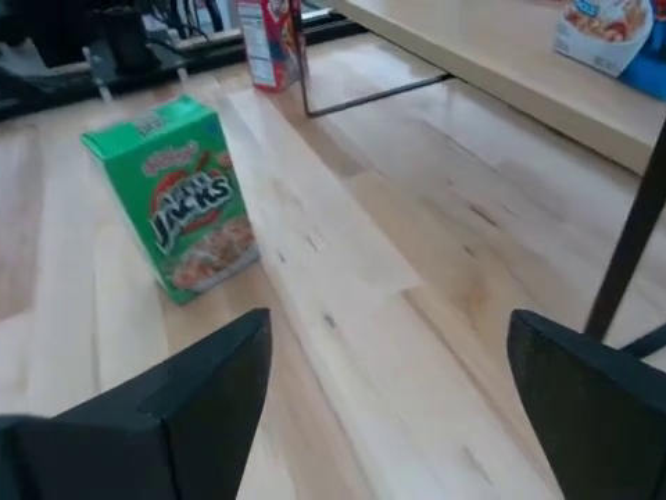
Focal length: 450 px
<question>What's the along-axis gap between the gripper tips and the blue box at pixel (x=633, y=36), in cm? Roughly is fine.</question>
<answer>10 centimeters.</answer>
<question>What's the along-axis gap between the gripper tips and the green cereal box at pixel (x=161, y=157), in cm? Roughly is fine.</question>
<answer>17 centimeters.</answer>
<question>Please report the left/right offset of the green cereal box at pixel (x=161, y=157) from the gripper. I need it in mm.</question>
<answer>Left by 121 millimeters.</answer>
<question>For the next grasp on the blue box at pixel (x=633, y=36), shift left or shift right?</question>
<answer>Right.</answer>
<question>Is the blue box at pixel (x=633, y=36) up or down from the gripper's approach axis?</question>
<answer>Up.</answer>
